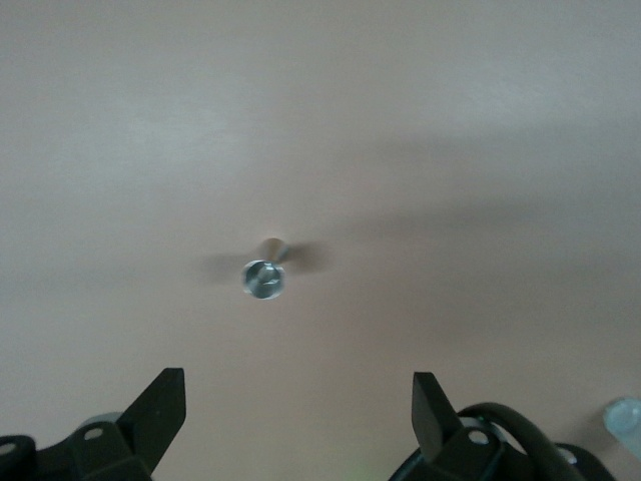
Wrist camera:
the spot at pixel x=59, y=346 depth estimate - 58.8 centimetres
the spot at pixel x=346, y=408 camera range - 63.1 centimetres
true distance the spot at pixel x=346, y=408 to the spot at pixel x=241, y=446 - 18.7 centimetres
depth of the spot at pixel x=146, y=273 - 56.3 centimetres
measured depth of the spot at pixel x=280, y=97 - 50.8 centimetres
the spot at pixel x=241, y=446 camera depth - 64.3 centimetres
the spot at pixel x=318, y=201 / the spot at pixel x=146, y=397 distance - 43.5 centimetres
